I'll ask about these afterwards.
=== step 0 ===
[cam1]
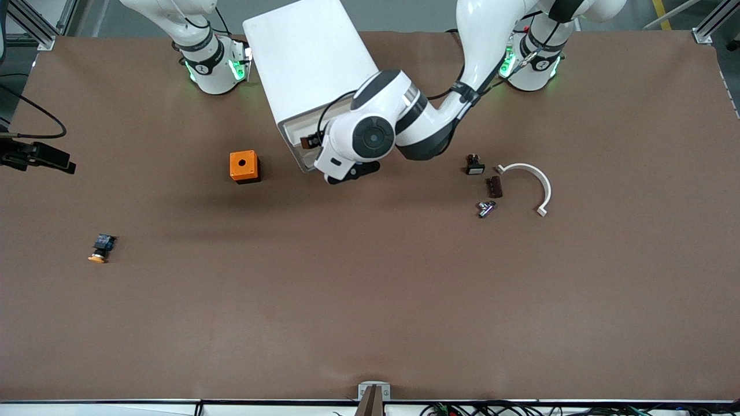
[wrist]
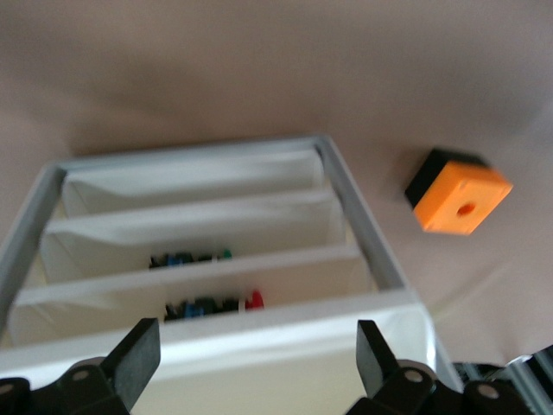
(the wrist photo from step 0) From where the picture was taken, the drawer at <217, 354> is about 20 centimetres away.
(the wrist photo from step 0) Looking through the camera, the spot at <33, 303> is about 23 centimetres away.
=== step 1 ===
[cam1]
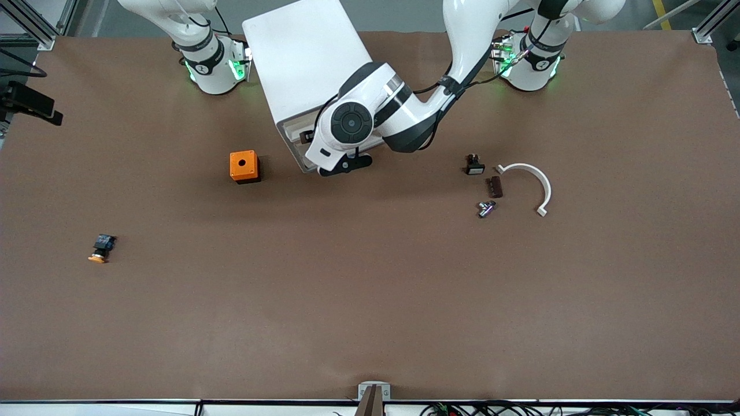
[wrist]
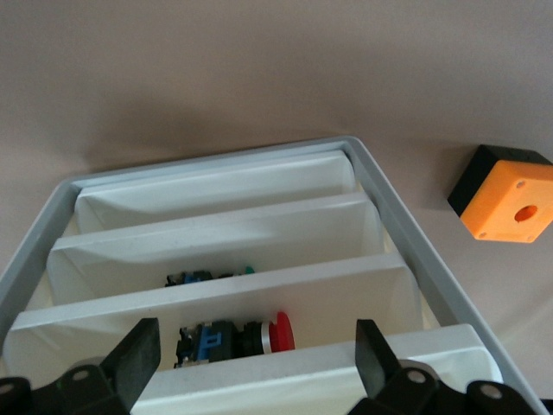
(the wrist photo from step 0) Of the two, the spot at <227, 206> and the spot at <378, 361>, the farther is the spot at <227, 206>.
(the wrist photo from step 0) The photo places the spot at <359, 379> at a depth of 22 centimetres.
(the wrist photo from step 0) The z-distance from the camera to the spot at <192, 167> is 34 centimetres.
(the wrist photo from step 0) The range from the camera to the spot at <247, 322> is 19 centimetres.
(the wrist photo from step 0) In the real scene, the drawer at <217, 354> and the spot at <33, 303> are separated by 14 centimetres, point to point.
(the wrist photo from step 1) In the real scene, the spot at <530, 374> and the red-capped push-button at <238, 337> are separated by 85 centimetres, point to point.
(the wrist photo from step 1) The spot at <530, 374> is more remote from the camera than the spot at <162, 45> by 49 centimetres.
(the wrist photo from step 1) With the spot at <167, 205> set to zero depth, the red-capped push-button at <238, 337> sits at -10 centimetres.
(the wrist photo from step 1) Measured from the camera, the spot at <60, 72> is 27 centimetres away.
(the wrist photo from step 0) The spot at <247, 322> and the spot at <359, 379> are 9 centimetres apart.
